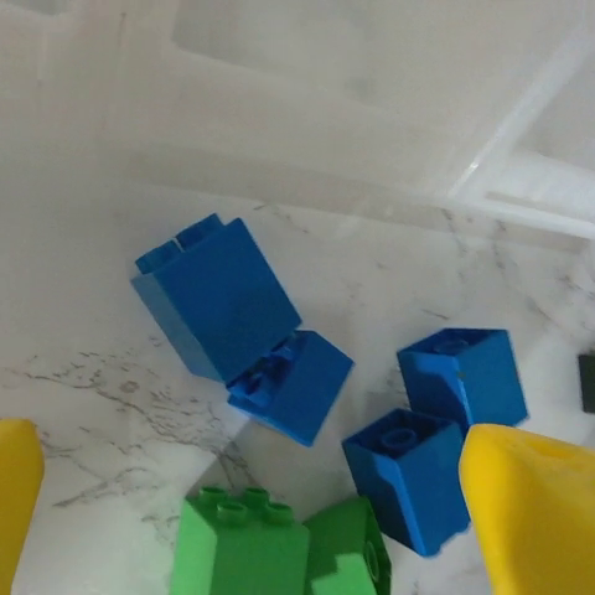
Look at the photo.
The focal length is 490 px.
Would you say the end effector should go up or down, in its camera view, to point directly at the blue brick at <403, 459>? Tell me briefly.
=> Head down to aim at the blue brick at <403, 459>.
What distance along the pointing axis separates the jaws from the blue brick at <403, 459>, in cm? No need to be exact. Tell me briefly.
=> The blue brick at <403, 459> is 5 cm ahead.
Sideways move to line up with the blue brick at <403, 459>, please. [cm] No need to be exact. Tell me briefly.
=> Roughly 5 cm to the right for the blue brick at <403, 459>.
